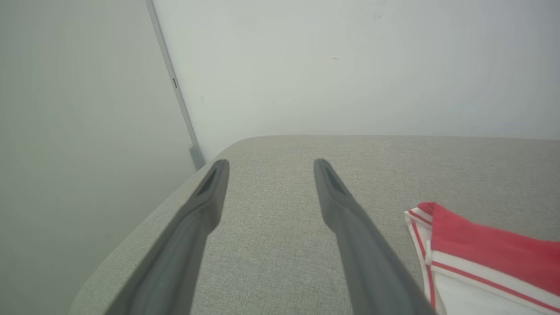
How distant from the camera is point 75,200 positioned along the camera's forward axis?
54.3cm

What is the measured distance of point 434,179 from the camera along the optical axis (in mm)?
314

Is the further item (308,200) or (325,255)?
(308,200)

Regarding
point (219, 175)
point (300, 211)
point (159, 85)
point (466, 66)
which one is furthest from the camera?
point (159, 85)

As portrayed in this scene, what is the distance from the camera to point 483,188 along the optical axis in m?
0.281

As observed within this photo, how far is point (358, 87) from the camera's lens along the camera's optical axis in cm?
64.4

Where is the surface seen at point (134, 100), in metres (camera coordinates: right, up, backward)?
(-0.482, 0.165, -0.693)

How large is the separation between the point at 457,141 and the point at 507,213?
0.663 ft

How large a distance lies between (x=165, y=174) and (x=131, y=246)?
578mm

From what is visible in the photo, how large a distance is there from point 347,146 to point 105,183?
69.2 cm

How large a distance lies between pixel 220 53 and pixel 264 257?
0.711m

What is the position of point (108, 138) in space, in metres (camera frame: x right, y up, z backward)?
(-0.513, 0.036, -0.625)

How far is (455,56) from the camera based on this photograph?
0.528 meters

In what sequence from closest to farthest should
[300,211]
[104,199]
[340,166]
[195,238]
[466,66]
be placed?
[195,238], [300,211], [340,166], [466,66], [104,199]

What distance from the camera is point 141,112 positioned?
0.723 metres

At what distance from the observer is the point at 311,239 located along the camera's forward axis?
0.259m

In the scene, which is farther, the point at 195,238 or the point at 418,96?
the point at 418,96

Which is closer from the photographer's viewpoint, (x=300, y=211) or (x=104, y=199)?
(x=300, y=211)

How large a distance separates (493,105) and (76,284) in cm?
122.1

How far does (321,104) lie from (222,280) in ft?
1.954

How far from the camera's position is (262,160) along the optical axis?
1.507ft

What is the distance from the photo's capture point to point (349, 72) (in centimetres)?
63.4

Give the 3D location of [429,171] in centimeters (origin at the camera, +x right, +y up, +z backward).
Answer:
(23.6, -3.2, -33.3)
